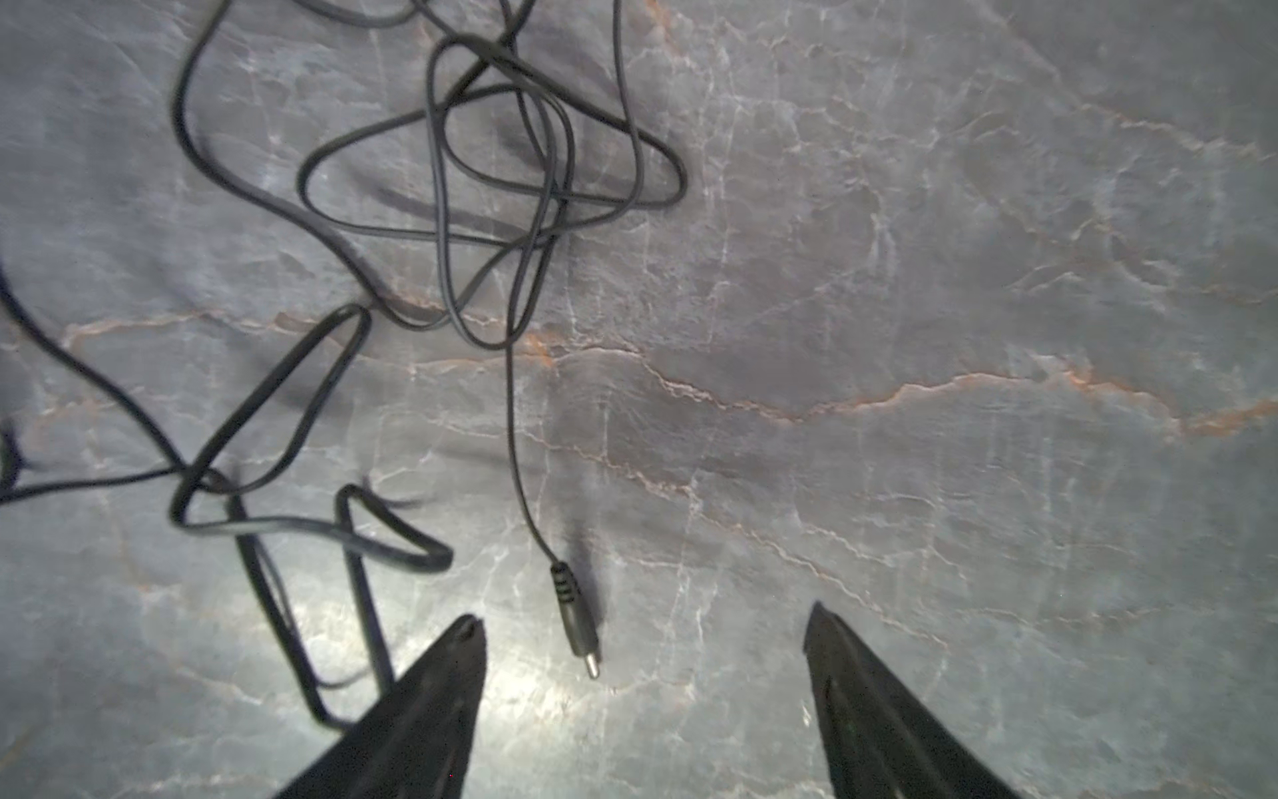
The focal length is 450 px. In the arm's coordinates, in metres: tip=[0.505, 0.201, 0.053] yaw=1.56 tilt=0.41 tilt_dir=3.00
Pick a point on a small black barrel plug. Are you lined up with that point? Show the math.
Small black barrel plug: pixel (578, 623)
Going straight down, the gripper lands at: (633, 559)
Gap right in the image ≈ -0.016 m
Gap up in the image ≈ -0.014 m
Image right, in the arm's axes = (cos(yaw), sin(yaw)) = (cos(1.56), sin(1.56)) = (0.011, 1.000)
Image up, in the arm's axes = (-sin(yaw), cos(yaw)) = (-1.000, 0.011)
Move = gap right * image right + gap up * image up = -0.016 * (0.011, 1.000) + (-0.014) * (-1.000, 0.011) = (0.014, -0.016) m
New position = tip + move = (0.505, 0.201) + (0.014, -0.016) = (0.519, 0.185) m
Distance to move = sqrt(0.014^2 + (-0.016)^2) = 0.021 m
Lined up (within 0.02 m)? 0.021 >= 0.02, so no
